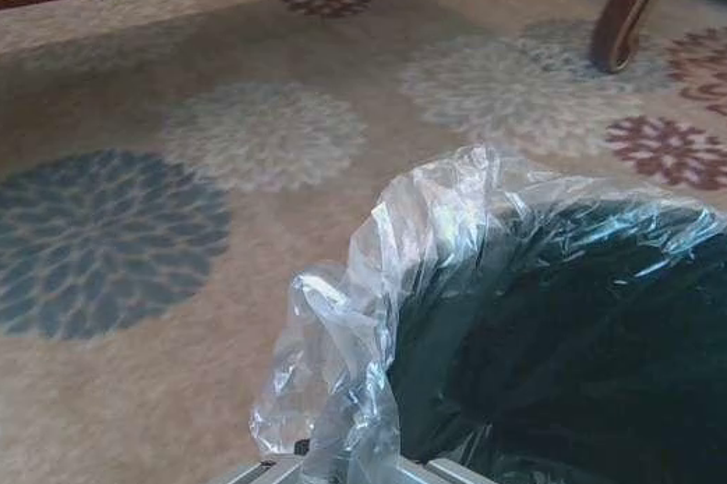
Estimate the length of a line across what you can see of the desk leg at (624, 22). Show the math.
True size: about 7.5 cm
Edge pixels: (601, 12), (638, 28)
Size in the image = sqrt((638 - 601)^2 + (28 - 12)^2) = 40 px
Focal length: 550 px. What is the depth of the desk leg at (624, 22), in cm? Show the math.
Depth = focal length * true size / size in the image = 550 * 7.5 / 40 = 103.1 cm
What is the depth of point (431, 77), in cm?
104.4
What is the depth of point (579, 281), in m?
0.21
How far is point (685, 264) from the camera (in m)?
0.21
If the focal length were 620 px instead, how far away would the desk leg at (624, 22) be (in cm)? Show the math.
Depth = focal length * true size / size in the image = 620 * 7.5 / 40 = 116.2 cm
